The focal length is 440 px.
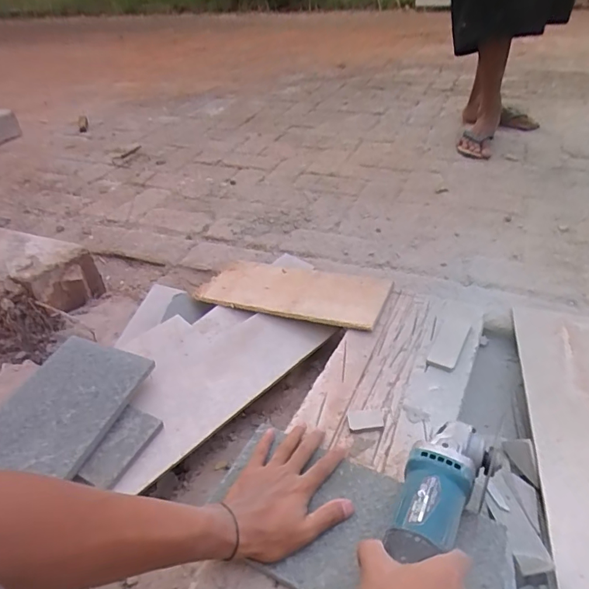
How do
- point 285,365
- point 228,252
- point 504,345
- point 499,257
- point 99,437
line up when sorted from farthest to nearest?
point 228,252 > point 499,257 > point 504,345 > point 285,365 > point 99,437

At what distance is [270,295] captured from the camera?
827 millimetres

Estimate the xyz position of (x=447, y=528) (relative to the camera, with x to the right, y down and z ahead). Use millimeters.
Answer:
(137, 209, 394)

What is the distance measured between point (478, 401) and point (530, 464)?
0.144 meters

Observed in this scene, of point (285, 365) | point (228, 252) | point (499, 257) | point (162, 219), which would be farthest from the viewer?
point (162, 219)

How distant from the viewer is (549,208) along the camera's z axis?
113.5 cm

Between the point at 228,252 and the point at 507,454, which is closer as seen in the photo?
the point at 507,454

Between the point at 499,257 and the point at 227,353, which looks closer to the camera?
the point at 227,353

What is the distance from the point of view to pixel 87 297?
0.939m

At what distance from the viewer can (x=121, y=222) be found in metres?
1.198

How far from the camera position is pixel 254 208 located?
123.5 centimetres

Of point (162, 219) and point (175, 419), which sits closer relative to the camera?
point (175, 419)

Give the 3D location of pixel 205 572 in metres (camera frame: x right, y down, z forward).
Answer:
(-0.091, 0.283, 0.449)

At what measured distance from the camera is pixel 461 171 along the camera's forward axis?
4.345 ft

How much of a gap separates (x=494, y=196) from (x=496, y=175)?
14.1 cm

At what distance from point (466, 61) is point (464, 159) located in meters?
1.447

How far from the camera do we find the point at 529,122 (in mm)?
1582

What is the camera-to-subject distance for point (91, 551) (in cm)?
31.6

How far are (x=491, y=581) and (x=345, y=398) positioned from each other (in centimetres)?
26.4

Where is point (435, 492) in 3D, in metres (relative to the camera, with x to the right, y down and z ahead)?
(0.132, 0.186, 0.414)

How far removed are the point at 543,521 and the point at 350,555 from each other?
10.26 inches

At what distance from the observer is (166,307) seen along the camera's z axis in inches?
32.45

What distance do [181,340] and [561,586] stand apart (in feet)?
1.988
